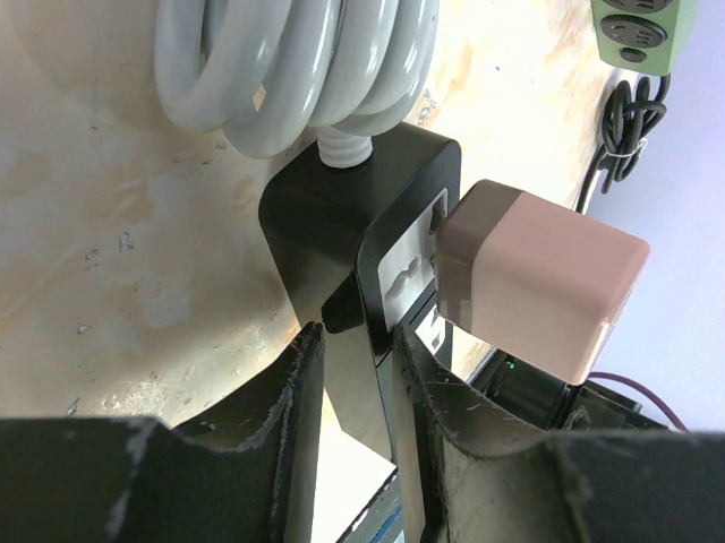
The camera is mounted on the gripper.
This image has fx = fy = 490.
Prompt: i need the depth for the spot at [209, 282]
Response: Depth: 11.9 centimeters.

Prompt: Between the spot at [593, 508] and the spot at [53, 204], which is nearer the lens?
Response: Pretty sure it's the spot at [593, 508].

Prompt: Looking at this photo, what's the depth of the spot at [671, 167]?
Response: Its depth is about 59.8 centimeters.

